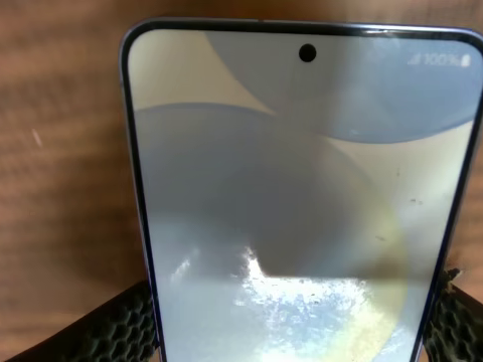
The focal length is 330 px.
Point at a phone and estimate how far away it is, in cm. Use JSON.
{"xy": [304, 122], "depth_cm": 6.6}
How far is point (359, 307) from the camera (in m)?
0.084
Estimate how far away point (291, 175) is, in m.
0.070
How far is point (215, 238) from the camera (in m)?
0.077
